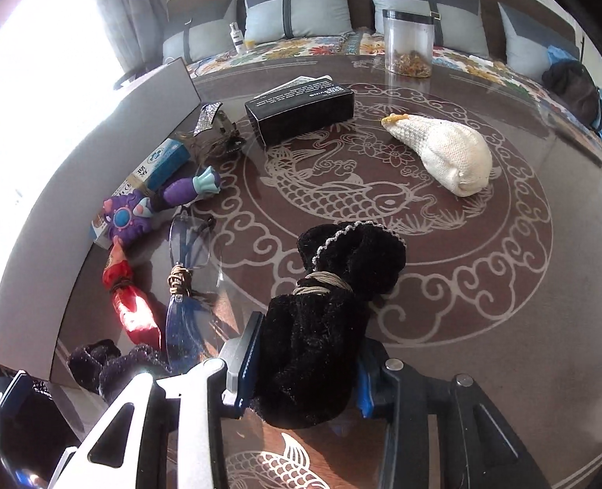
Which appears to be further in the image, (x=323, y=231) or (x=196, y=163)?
(x=196, y=163)

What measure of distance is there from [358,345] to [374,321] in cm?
4.0

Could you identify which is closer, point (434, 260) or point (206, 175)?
point (434, 260)

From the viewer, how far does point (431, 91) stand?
0.850ft

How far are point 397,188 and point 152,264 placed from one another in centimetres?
20.9

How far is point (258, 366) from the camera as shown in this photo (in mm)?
89

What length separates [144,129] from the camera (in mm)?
255

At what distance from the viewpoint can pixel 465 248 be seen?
13.7cm

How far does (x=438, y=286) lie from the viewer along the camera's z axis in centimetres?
12.8

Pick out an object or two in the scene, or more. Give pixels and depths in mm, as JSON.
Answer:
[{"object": "black velvet pouch", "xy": [317, 341], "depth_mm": 86}]

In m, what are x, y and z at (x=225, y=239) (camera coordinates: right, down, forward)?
(-0.056, -0.004, 0.174)

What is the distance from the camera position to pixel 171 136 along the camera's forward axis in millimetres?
300

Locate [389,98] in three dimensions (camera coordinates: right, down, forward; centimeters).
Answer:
(11.2, -18.9, 25.2)

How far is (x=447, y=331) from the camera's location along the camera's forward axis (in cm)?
11.3

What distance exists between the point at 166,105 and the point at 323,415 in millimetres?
405

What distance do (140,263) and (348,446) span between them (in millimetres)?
210

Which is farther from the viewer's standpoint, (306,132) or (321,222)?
(306,132)

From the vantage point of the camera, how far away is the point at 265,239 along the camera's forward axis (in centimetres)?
16.7
